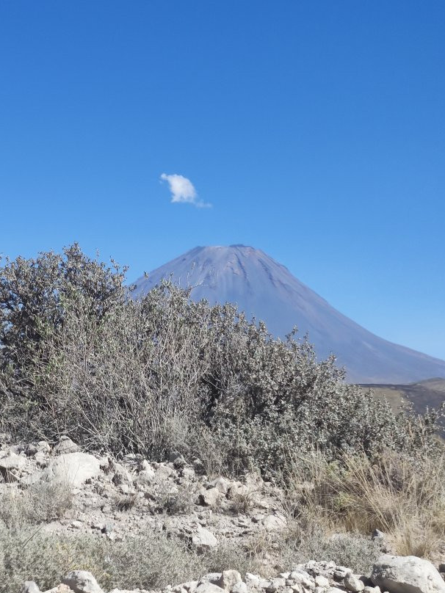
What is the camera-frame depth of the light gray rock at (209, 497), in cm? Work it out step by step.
Edges: (198, 497), (222, 497)
Real span parallel to the image plane ≈ 22.2 cm
Span in the image = 222 - 198 = 24 px
Focal length ≈ 540 px
Depth = focal length × real span / span in the image = 540 × 22.2 / 24 = 499.5 cm
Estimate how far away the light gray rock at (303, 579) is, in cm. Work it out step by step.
Edges: (290, 574), (315, 587)
Real span parallel to the image plane ≈ 17.2 cm
Span in the image = √((315 - 290)² + (587 - 574)²) = 28 px
Depth = focal length × real span / span in the image = 540 × 17.2 / 28 = 331.7 cm
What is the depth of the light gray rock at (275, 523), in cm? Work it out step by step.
Edges: (262, 522), (286, 522)
Real span parallel to the image plane ≈ 22.3 cm
Span in the image = 286 - 262 = 24 px
Depth = focal length × real span / span in the image = 540 × 22.3 / 24 = 501.8 cm
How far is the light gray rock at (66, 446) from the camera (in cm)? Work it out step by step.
Edges: (53, 450), (80, 450)
Real span parallel to the image plane ≈ 31.8 cm
Span in the image = 80 - 53 = 27 px
Depth = focal length × real span / span in the image = 540 × 31.8 / 27 = 636.0 cm
